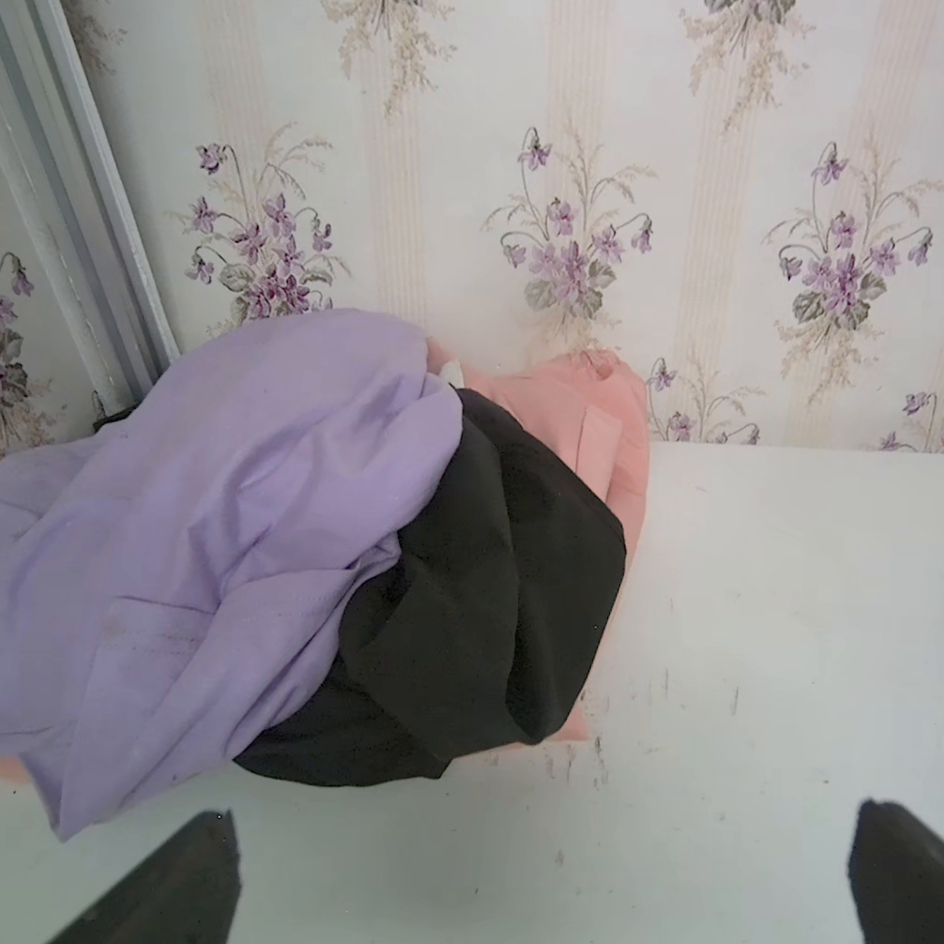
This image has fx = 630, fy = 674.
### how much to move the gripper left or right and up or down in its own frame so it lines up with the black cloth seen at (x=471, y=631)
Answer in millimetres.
Left: 28mm; down: 68mm.

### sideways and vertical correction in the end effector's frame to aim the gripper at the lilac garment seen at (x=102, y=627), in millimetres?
Left: 188mm; down: 85mm.

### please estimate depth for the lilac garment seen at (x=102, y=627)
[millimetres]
269mm.

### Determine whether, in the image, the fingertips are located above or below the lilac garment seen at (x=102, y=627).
Below.

